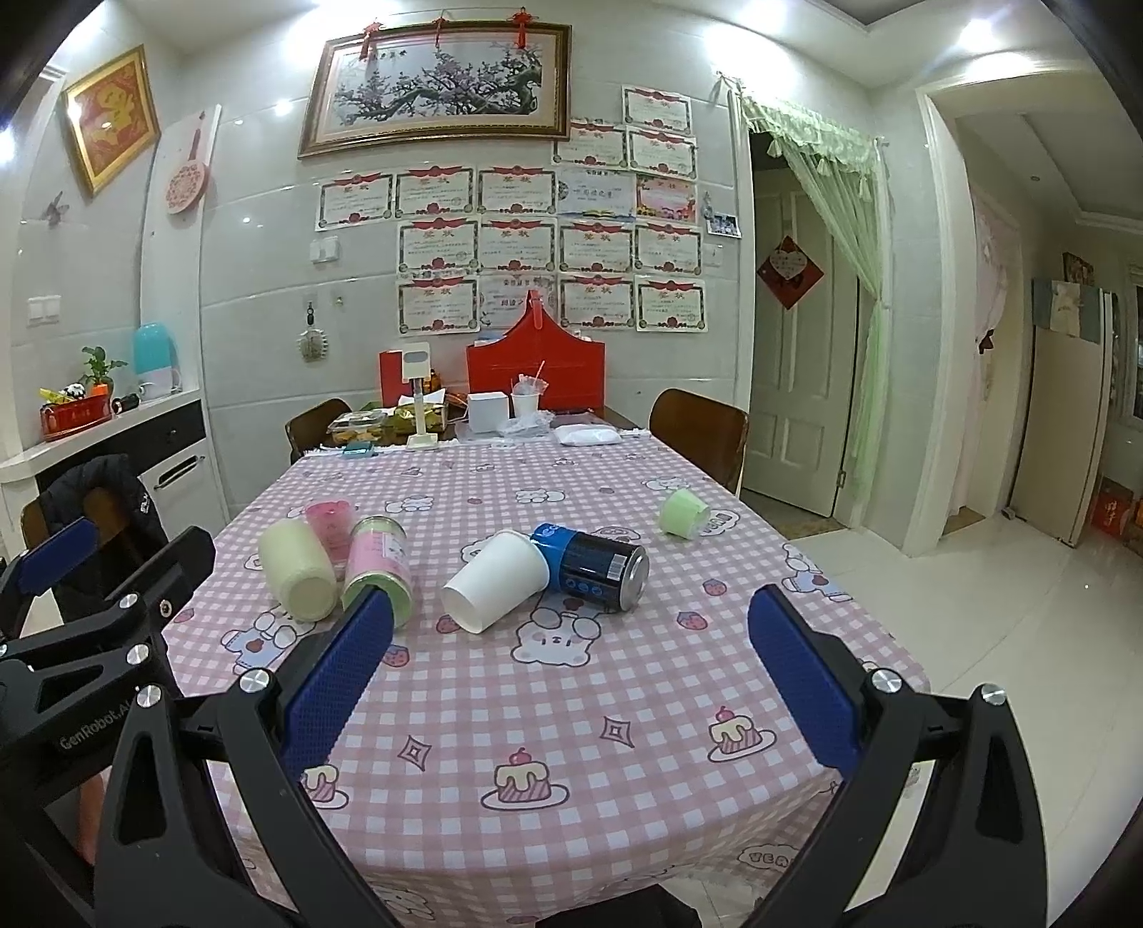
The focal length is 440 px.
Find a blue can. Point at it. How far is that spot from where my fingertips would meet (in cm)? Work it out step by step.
Where the fingertips would meet: at (574, 586), depth ≈ 12.9 cm
Blue can: at (597, 568), depth ≈ 39.8 cm
Ahead = object depth - fingertip depth = 39.8 - 12.9 = 26.9 cm
Right of the fingertips ≈ 2.4 cm
Down from the fingertips ≈ 5.9 cm
Straight-line distance = √(ahead² + right² + down²) = √(26.9² + 2.4² + 5.9²) = 27.6 cm
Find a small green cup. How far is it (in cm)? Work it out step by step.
Pixel: (684, 513)
Edges: (664, 501), (701, 528)
Size in pixels = √((701 - 664)² + (528 - 501)²) = 46 px
Actual size ≈ 5.8 cm
Depth = focal length · actual size / size in pixels = 440 · 5.8 / 46 = 55.5 cm
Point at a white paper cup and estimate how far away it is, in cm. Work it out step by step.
Pixel: (509, 568)
Edges: (475, 556), (512, 609)
Size in pixels = √((512 - 475)² + (609 - 556)²) = 65 px
Actual size ≈ 5.9 cm
Depth = focal length · actual size / size in pixels = 440 · 5.9 / 65 = 39.9 cm
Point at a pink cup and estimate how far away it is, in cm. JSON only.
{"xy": [331, 517], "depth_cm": 46.3}
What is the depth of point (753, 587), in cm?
44.3
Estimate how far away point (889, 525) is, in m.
1.891
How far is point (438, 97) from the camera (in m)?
1.096
